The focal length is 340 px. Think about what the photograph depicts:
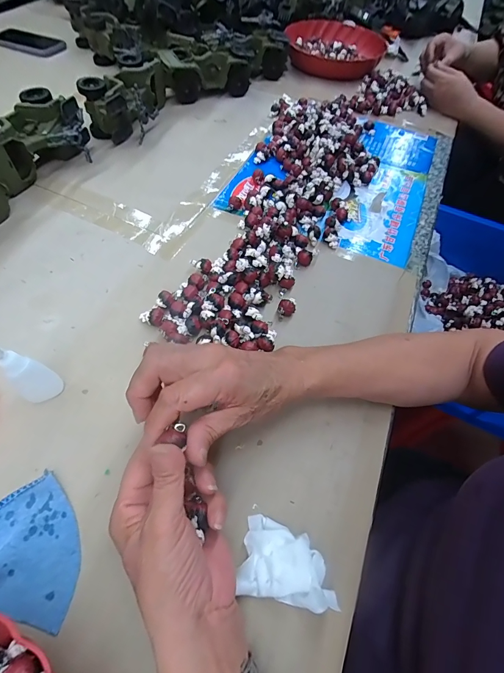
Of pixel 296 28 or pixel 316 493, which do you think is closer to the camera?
pixel 316 493

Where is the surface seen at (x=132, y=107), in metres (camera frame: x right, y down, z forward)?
(-0.199, -0.381, 0.571)

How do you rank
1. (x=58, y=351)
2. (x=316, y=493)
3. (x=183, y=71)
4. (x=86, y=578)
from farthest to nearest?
(x=183, y=71), (x=58, y=351), (x=316, y=493), (x=86, y=578)

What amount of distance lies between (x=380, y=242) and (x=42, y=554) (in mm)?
516

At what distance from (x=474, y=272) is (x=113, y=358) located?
2.592 feet

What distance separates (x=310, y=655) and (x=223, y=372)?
21.9 cm

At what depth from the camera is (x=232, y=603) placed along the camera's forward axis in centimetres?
22.3

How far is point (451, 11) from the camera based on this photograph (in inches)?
40.57

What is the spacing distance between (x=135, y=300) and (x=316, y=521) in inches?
12.09

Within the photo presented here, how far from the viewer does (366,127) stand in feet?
2.134

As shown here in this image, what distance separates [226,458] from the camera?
31.5 cm

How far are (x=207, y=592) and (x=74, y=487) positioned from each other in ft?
0.500

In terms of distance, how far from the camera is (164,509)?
8.48 inches

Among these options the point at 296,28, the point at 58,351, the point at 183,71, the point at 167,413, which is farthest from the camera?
the point at 296,28

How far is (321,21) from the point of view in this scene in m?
0.853

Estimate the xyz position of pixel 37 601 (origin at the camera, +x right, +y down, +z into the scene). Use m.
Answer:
(-0.157, 0.194, 0.250)

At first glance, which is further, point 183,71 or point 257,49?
point 257,49

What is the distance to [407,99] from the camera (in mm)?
728

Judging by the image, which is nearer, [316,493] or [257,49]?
[316,493]

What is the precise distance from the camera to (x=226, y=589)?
226 mm

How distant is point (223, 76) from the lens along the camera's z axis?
683 mm

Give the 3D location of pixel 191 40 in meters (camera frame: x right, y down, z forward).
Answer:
(-0.117, -0.570, 0.661)

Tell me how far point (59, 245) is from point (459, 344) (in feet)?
1.648
